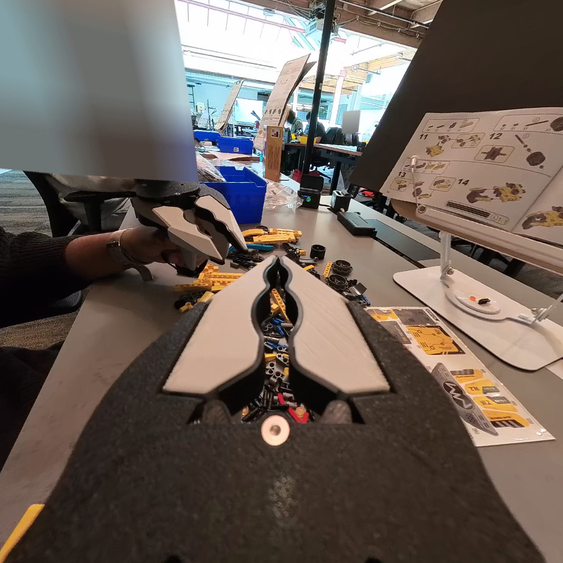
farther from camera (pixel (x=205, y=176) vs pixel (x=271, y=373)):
Pixel (x=205, y=176)
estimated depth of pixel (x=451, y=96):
0.333 meters
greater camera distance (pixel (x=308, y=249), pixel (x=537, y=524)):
Pixel (x=308, y=249)
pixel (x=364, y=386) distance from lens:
0.066 meters
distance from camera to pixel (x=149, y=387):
0.065 meters
